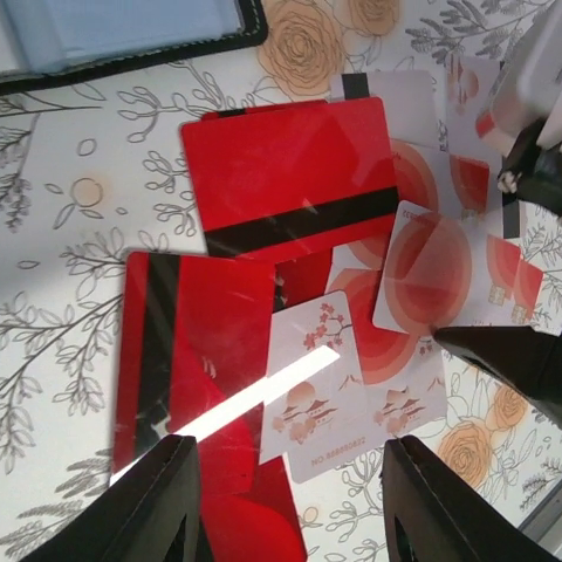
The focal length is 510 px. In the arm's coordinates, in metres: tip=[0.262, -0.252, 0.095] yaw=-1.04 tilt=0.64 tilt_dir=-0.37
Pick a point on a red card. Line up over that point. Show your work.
Red card: at (290, 164)
Going straight down, the gripper lands at: (164, 370)
Gap right in the image ≈ 0.049 m
Gap up in the image ≈ 0.072 m
Image right, in the arm's axes = (cos(yaw), sin(yaw)) = (cos(-1.04), sin(-1.04)) = (0.506, -0.862)
Image up, in the arm's axes = (-sin(yaw), cos(yaw)) = (0.862, 0.506)
Move = gap right * image right + gap up * image up = 0.049 * (0.506, -0.862) + 0.072 * (0.862, 0.506) = (0.087, -0.006) m
New position = tip + move = (0.262, -0.252) + (0.087, -0.006) = (0.349, -0.258) m
Distance to move = sqrt(0.087^2 + (-0.006)^2) = 0.087 m
Lined up before moving (within 0.02 m)? 0.087 >= 0.02, so no
